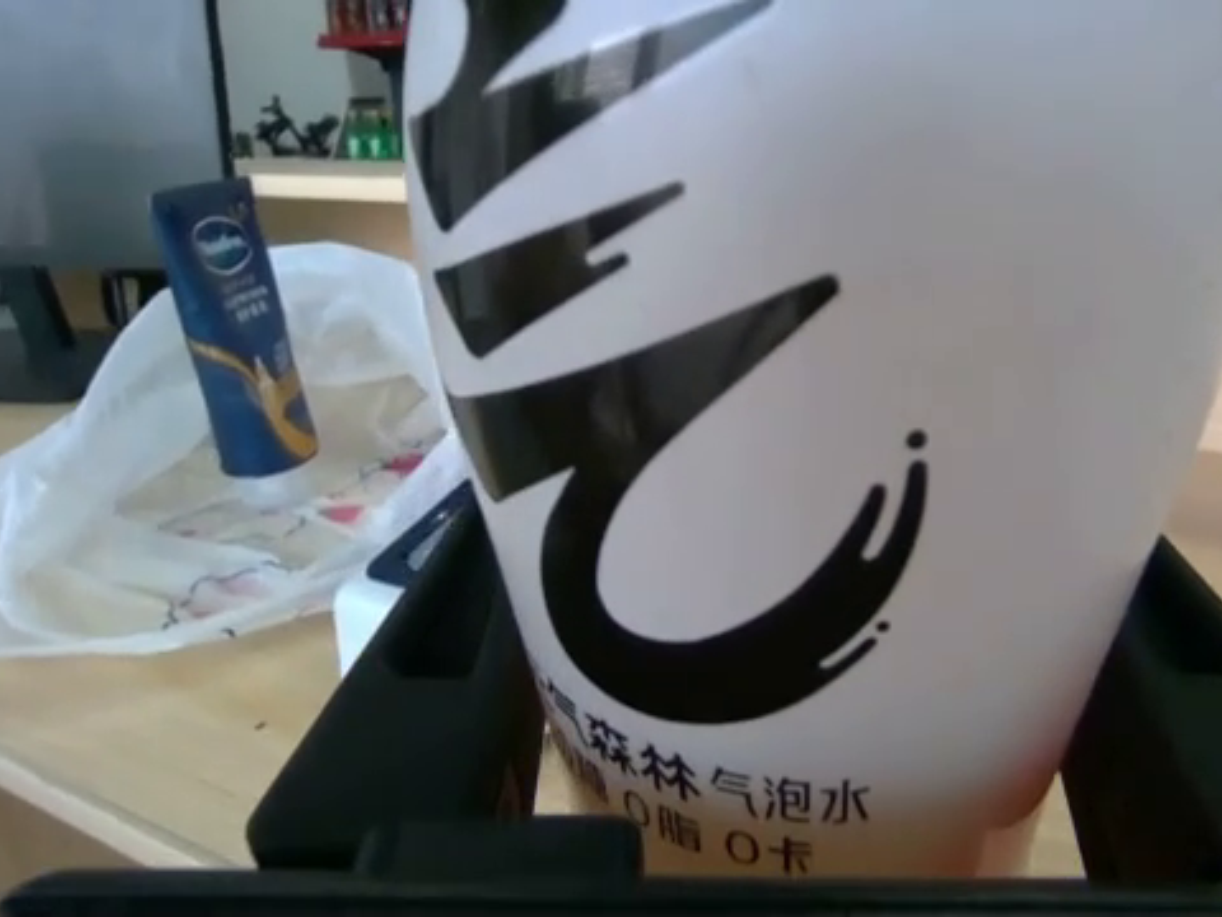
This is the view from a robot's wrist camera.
Suppose the blue tube moved straight down the image without any sideways drift. Would it end up in the right half of the frame?
1: no
2: yes
1
To spot the blue tube near the beginning of an edge-to-edge sweep of the photo, should the sweep begin at the right or left edge?
1: left
2: right
1
